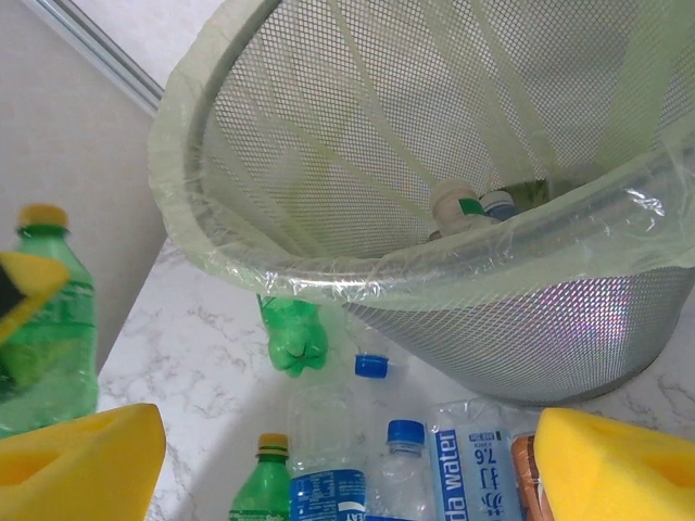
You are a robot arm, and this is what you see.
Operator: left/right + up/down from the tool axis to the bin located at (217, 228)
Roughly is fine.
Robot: I'd say 5 centimetres left and 1 centimetre up.
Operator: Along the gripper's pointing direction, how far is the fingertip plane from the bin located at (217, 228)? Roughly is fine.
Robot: 9 centimetres from the fingertips.
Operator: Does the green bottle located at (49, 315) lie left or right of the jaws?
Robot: Left, I think.
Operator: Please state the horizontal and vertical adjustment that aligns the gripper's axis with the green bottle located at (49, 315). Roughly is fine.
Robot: It's 19 centimetres left and 7 centimetres down.
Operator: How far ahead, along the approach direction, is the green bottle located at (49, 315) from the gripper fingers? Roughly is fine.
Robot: 15 centimetres from the fingertips.
